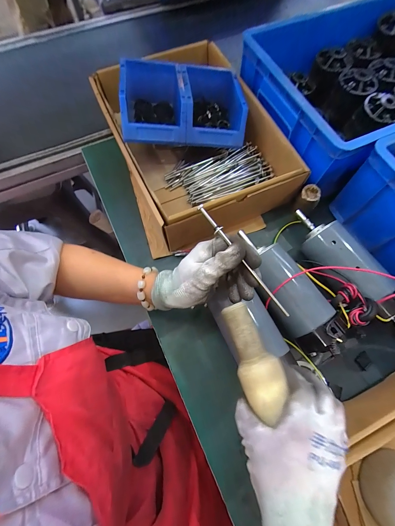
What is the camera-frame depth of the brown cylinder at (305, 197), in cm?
43.3
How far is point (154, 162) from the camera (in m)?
0.392
